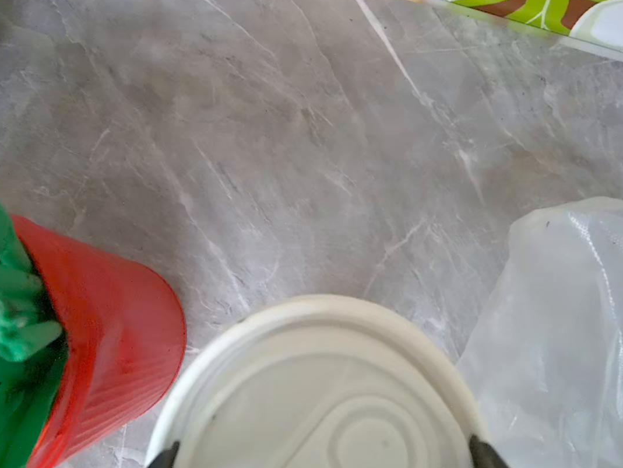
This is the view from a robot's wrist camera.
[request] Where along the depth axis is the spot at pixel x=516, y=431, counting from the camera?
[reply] 23.3 cm
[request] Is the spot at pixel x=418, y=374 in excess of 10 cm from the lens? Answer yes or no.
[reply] no
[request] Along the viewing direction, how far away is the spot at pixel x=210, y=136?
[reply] 30.5 cm
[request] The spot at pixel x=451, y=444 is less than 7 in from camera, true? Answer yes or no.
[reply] yes
